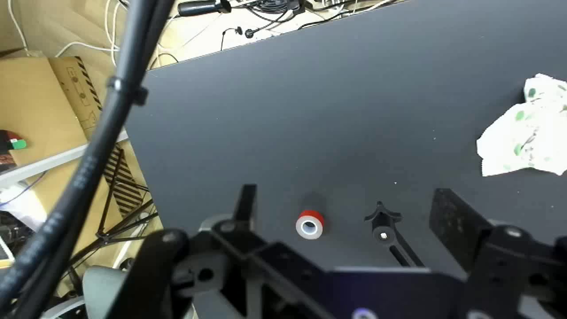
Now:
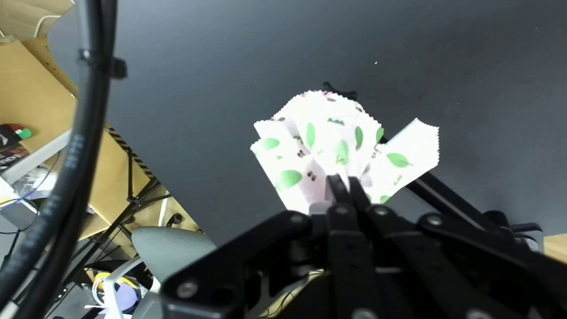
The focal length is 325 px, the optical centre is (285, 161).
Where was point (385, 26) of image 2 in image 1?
[411, 158]
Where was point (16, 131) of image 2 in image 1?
[11, 139]
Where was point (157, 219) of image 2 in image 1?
[111, 260]
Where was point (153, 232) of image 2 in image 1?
[108, 275]
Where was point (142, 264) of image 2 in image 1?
[82, 306]
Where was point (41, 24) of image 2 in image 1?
[69, 47]
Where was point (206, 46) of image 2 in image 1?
[261, 131]
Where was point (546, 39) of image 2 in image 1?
[526, 201]
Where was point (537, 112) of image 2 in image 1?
hidden
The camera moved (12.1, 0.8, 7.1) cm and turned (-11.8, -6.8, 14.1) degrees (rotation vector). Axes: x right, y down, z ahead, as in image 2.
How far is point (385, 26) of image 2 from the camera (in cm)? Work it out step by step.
Same point in image 1: (411, 158)
Lens distortion: small
With the camera's turn undone = (411, 158) rotated by (11.8, 6.8, -14.1) degrees = (449, 50)
Parallax in x = 449 - 385 = 64 px
Pixels from centre = 449 - 285 = 164 px
Depth = (focal length * move right - pixels from centre * move ahead) / parallax = (325 * 12.1 - 164 * 7.1) / 64 = (3932.5 - 1164.4) / 64 = 2768.1 / 64 = 43.3 cm
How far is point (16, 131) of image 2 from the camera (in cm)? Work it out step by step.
Same point in image 1: (11, 139)
Lens distortion: small
With the camera's turn undone = (11, 139) rotated by (11.8, 6.8, -14.1) degrees = (63, 135)
Parallax in x = 63 - 16 = 47 px
Pixels from centre = 63 - 285 = -222 px
Depth = (focal length * move right - pixels from centre * move ahead) / parallax = (325 * 12.1 - (-222) * 7.1) / 47 = (3932.5 - (-1576.2)) / 47 = 5508.7 / 47 = 117.2 cm
